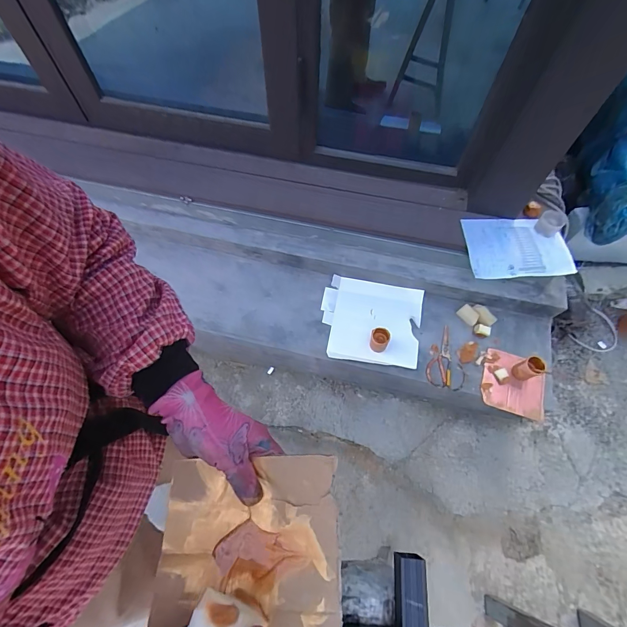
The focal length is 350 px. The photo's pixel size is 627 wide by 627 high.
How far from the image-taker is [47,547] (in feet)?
0.930

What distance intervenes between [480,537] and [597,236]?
1061 millimetres

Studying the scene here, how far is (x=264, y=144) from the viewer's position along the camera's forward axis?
3.677 ft

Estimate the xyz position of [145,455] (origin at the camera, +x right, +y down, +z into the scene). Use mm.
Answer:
(-198, 167, 408)

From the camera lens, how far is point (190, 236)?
116.2 centimetres

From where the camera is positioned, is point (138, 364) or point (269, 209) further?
point (269, 209)

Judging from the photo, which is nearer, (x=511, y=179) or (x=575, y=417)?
(x=511, y=179)

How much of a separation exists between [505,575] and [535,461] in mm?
345

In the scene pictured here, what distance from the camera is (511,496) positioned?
42.75 inches

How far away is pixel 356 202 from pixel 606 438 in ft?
3.676

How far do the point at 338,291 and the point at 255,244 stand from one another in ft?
1.006

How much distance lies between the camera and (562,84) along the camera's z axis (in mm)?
793

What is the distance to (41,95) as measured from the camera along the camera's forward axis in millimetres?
1117

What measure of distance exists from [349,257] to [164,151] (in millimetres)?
705

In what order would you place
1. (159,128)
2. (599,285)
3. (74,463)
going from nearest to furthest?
(74,463)
(159,128)
(599,285)

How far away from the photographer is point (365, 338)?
1.084m

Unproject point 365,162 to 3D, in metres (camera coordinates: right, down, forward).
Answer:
(0.167, -0.487, 1.117)

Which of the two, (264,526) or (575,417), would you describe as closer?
(264,526)

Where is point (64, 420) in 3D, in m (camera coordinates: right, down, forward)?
(-0.181, 0.077, 0.252)

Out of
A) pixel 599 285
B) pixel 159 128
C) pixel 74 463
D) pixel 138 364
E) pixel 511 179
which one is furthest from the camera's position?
pixel 599 285

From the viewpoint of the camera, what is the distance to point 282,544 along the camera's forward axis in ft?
0.994

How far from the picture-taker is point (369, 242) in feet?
3.574

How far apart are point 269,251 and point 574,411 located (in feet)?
3.777
